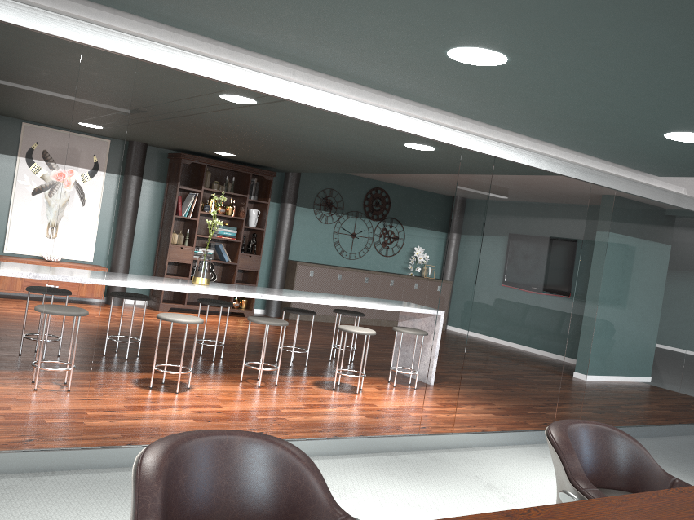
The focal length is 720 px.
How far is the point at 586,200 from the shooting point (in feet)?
16.8

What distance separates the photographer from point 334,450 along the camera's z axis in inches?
161

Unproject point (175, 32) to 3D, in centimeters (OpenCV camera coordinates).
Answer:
(-77, -103, 326)

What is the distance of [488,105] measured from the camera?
383cm

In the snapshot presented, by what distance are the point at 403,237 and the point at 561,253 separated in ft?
21.9

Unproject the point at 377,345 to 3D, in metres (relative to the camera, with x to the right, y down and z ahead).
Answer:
(0.37, 1.05, 8.91)

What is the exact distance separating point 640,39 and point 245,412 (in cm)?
335

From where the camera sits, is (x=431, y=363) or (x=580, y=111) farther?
(x=431, y=363)

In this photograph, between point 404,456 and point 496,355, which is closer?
point 404,456

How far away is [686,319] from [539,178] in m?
2.19

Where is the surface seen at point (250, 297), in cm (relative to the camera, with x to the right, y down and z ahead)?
(-74, 29, 560)

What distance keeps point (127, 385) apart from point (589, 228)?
3429mm

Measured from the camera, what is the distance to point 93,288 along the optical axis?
328 cm

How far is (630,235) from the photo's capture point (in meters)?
5.44

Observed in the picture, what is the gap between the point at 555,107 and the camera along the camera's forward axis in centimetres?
364

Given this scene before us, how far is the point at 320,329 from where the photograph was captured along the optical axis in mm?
9582

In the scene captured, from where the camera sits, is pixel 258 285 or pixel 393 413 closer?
pixel 393 413

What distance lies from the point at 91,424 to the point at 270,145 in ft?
12.5

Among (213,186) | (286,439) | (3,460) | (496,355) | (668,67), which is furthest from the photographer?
(213,186)

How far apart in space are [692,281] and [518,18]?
14.3 ft

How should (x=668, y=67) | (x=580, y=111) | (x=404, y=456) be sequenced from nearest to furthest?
(x=668, y=67) < (x=580, y=111) < (x=404, y=456)

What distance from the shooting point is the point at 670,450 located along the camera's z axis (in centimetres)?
548

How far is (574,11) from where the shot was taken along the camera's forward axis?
227 cm
